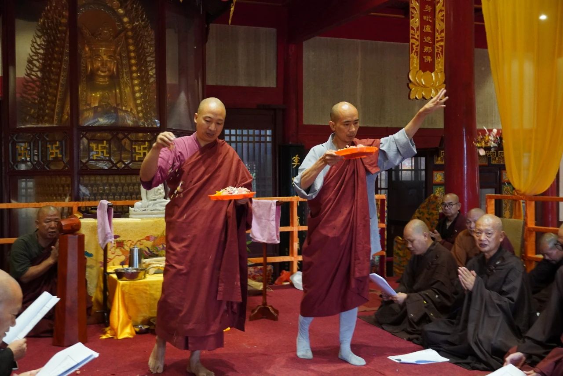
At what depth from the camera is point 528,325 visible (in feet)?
12.8

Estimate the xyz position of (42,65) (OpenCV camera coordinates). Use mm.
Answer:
(-2630, -1338, 6562)

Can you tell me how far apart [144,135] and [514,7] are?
12.9 feet

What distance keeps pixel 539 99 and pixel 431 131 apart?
541 centimetres

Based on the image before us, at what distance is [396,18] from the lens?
33.4 ft

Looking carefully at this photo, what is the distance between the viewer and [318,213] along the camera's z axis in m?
3.85

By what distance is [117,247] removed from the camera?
17.1 feet

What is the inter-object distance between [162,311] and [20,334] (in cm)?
98

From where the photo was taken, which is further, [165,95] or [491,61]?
[165,95]

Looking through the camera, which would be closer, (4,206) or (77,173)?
(4,206)

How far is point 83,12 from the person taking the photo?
650 cm

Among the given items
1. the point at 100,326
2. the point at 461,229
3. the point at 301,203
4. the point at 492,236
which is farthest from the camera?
the point at 301,203

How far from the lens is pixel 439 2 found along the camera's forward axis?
6734 millimetres

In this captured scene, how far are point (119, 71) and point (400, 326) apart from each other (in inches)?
163

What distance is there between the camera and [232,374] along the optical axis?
362 centimetres

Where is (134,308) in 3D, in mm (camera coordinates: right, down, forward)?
(-1146, 938, 4668)

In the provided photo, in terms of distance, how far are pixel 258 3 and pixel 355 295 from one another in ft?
20.9

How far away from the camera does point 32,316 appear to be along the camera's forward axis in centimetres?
268

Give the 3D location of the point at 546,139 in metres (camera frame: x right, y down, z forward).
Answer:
(2.19, -0.40, 4.95)

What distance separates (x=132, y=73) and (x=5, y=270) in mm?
2516

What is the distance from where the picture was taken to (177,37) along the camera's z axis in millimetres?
6941

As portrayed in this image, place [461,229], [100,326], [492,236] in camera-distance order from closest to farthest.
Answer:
[492,236], [100,326], [461,229]

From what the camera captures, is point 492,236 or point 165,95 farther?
point 165,95
